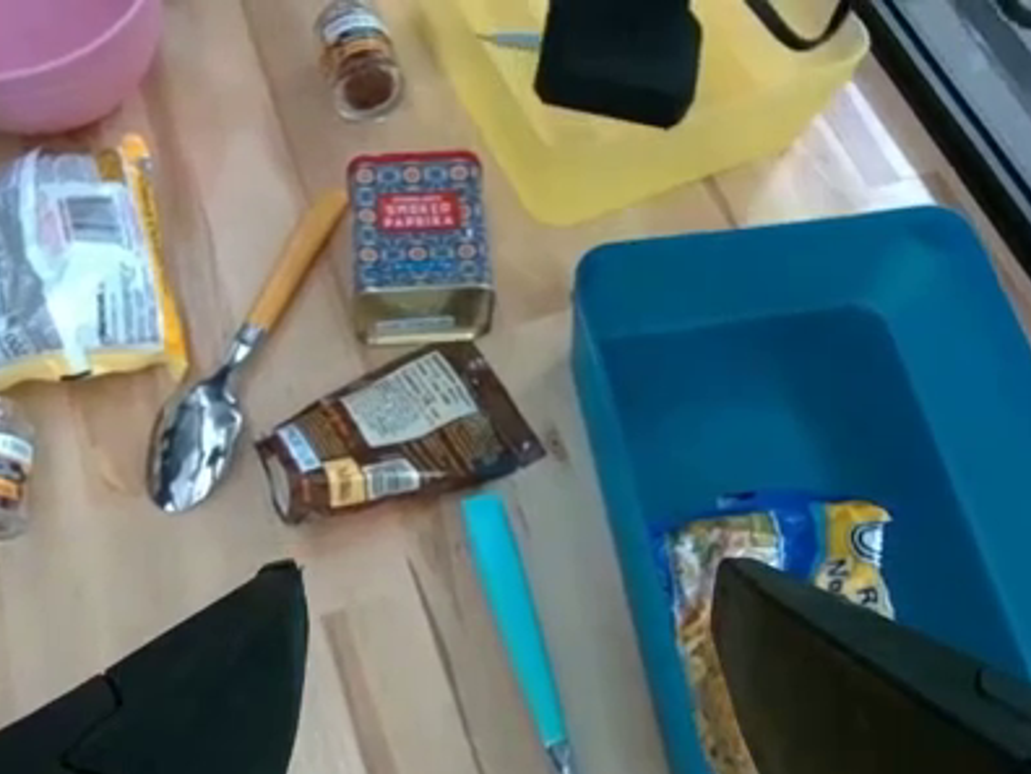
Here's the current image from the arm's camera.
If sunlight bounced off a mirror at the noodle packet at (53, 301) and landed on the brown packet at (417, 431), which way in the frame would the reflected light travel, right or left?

right

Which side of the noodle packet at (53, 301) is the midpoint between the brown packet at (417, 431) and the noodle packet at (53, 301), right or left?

right

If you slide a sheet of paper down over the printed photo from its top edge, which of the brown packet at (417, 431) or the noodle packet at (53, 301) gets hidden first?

the noodle packet

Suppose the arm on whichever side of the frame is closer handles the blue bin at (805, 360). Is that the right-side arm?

yes

